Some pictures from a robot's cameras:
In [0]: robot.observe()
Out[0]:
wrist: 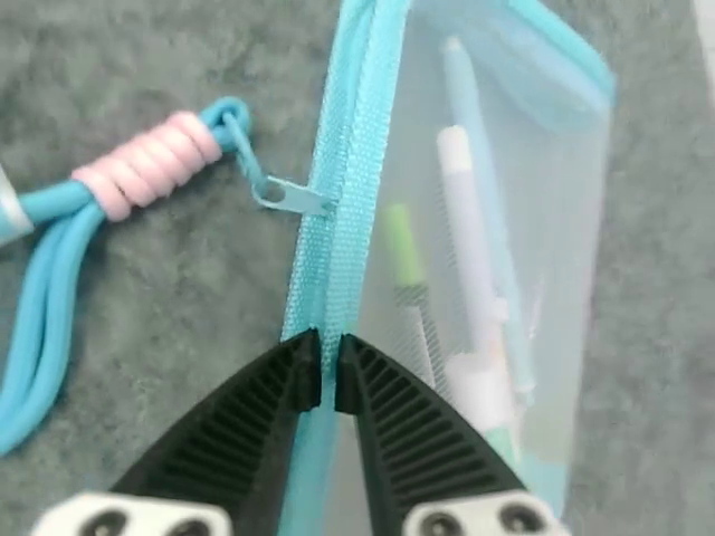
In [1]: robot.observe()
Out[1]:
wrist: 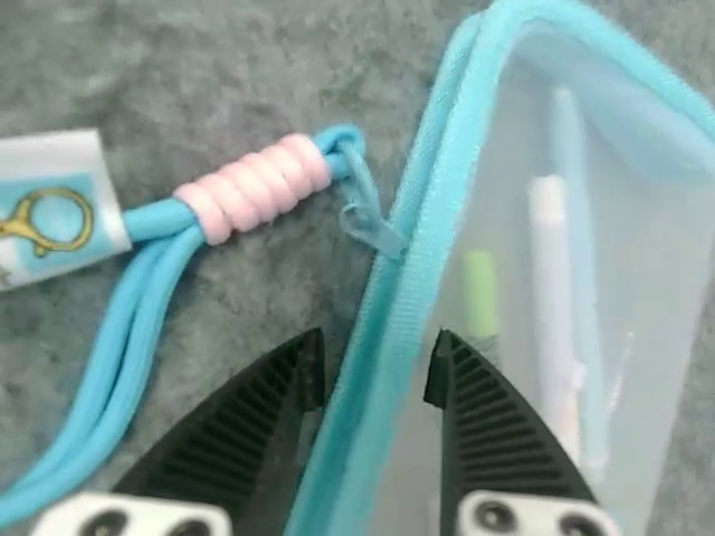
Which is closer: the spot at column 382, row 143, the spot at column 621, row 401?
The spot at column 382, row 143.
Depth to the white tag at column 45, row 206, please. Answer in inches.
3.7 inches.
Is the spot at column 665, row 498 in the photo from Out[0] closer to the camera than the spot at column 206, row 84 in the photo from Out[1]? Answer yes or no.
No.
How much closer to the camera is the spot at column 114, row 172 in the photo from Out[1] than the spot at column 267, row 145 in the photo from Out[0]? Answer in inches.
1.8 inches.
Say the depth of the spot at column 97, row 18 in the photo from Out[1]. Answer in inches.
4.1 inches.
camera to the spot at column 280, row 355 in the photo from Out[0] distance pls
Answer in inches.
4.6 inches.
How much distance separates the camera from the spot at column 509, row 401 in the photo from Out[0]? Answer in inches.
7.8 inches.
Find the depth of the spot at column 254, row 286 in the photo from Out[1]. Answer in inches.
4.9 inches.
